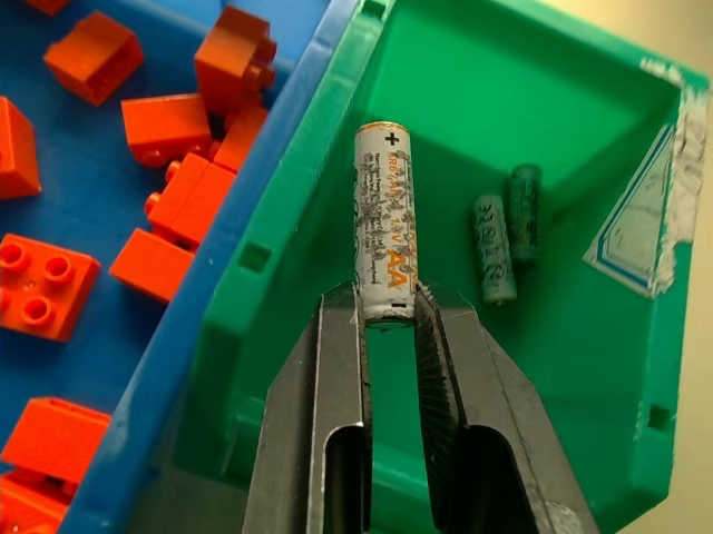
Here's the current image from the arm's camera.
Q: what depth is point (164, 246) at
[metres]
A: 0.163 metres
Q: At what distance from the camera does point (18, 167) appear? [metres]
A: 0.168 metres
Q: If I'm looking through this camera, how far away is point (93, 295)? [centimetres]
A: 17.0 centimetres
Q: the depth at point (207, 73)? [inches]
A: 7.1 inches
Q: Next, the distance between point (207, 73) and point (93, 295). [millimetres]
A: 101 millimetres
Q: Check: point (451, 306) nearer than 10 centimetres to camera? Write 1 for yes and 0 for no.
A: 1
